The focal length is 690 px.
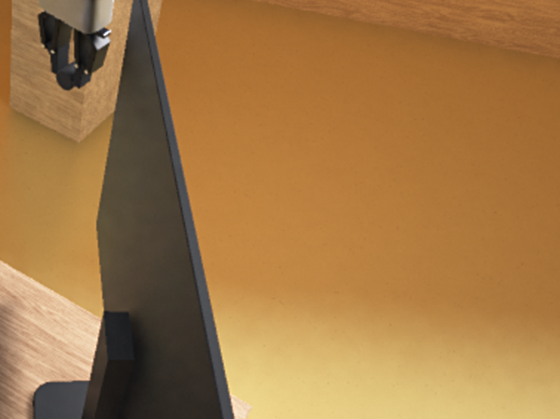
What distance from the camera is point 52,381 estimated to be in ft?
2.82

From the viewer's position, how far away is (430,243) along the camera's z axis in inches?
92.07

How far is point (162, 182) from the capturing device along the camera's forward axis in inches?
21.33

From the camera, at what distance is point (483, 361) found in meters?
2.04
